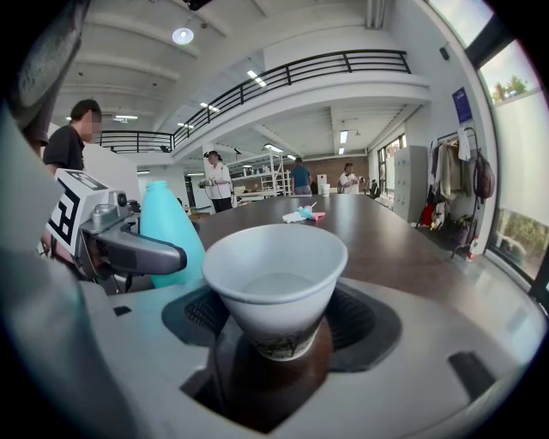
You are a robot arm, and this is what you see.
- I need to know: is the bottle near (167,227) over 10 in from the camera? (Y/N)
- N
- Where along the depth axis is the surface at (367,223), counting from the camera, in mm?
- 320 mm
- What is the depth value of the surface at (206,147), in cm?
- 315.2 cm
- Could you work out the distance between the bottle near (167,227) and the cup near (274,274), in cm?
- 12.5 cm
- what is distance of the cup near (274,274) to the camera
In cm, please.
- 10.0 cm
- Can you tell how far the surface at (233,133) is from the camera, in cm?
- 293.2 cm
